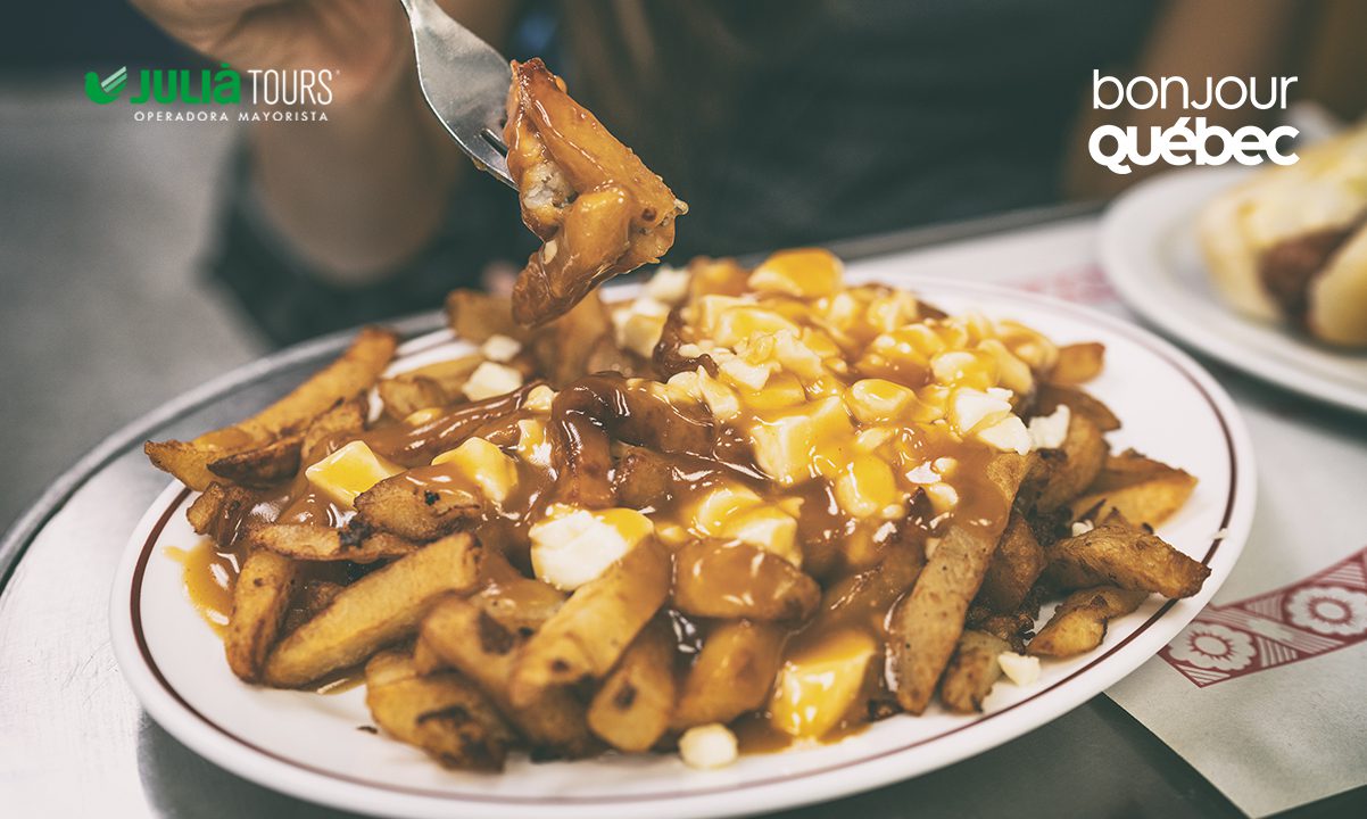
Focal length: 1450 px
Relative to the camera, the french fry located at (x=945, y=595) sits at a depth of 32.4 cm.
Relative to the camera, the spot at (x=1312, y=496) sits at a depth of 43.5 cm.
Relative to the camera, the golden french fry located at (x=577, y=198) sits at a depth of 35.9 cm.
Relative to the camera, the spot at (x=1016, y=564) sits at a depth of 34.4 cm.
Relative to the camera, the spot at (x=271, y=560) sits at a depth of 33.6 cm.
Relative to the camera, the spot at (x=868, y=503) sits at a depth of 33.9 cm.
